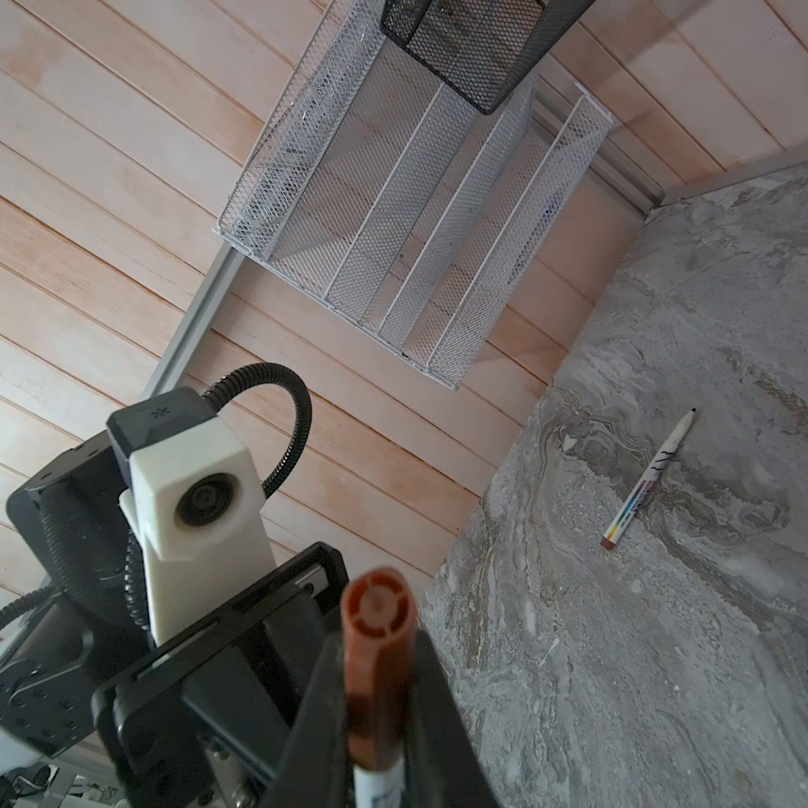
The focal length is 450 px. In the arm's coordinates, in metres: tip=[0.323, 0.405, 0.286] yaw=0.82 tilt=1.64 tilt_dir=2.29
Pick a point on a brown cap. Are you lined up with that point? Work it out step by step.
Brown cap: at (379, 610)
Going straight down, the gripper lands: right of the image
Error right in the image ≈ 0.021 m (as if seen from straight overhead; perspective puts the point's pixel left of the landing spot)
Error up in the image ≈ -0.013 m
Image right, in the arm's axes = (cos(yaw), sin(yaw)) = (cos(0.82), sin(0.82)) = (0.682, 0.731)
Image up, in the arm's axes = (-sin(yaw), cos(yaw)) = (-0.731, 0.682)
Move = error right · image right + error up · image up = 0.021 · (0.682, 0.731) + (-0.013) · (-0.731, 0.682) = (0.024, 0.006) m
Target = tip + move = (0.323, 0.405) + (0.024, 0.006) = (0.347, 0.411) m
Length of the move = √(0.024² + 0.006²) = 0.025 m
Lined up (within 0.02 m)? 0.025 ≥ 0.02, so no
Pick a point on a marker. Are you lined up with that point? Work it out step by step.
Marker: at (659, 463)
Going straight down, the gripper lands: right of the image
Error right in the image ≈ 0.055 m (as if seen from straight overhead; perspective puts the point's pixel left of the landing spot)
Error up in the image ≈ 0.265 m
Image right, in the arm's axes = (cos(yaw), sin(yaw)) = (cos(0.82), sin(0.82)) = (0.682, 0.731)
Image up, in the arm's axes = (-sin(yaw), cos(yaw)) = (-0.731, 0.682)
Move = error right · image right + error up · image up = 0.055 · (0.682, 0.731) + 0.265 · (-0.731, 0.682) = (-0.156, 0.221) m
Target = tip + move = (0.323, 0.405) + (-0.156, 0.221) = (0.167, 0.626) m
Length of the move = √((-0.156)² + 0.221²) = 0.271 m
Lined up (within 0.02 m)? 0.271 ≥ 0.02, so no
